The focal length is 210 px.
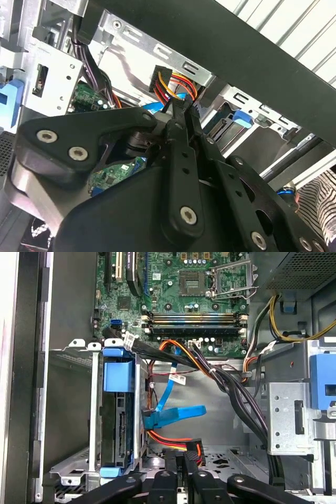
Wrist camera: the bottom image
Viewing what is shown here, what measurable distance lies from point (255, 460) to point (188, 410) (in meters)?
0.15

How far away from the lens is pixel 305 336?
329mm

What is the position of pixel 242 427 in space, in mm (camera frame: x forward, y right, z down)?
(276, 101, 62)

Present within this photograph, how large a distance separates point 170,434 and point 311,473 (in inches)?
7.87

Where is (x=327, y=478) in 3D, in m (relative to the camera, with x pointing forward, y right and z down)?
(0.172, 0.134, 0.081)

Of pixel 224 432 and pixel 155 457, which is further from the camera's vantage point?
pixel 224 432

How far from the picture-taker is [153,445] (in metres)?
0.32

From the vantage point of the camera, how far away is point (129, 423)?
7.71 inches

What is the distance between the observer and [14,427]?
0.558 ft

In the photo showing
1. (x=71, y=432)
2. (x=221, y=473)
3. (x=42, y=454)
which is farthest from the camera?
(x=71, y=432)

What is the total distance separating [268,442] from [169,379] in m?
0.14

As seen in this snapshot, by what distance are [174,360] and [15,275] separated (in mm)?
183

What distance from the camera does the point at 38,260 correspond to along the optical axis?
0.587 ft

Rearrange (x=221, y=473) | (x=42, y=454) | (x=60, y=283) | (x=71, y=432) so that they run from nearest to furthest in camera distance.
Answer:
(x=42, y=454) → (x=60, y=283) → (x=221, y=473) → (x=71, y=432)

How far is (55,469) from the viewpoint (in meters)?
0.19

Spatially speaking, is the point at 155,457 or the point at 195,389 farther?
the point at 195,389

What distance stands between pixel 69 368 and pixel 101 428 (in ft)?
0.39

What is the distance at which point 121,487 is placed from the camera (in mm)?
101

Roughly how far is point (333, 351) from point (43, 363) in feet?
0.81

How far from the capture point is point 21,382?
0.17 metres

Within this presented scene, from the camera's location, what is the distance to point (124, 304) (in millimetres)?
336

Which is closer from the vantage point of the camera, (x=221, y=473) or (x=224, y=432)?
(x=221, y=473)

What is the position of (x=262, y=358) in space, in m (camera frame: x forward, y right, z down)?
(0.256, 0.118, -0.027)
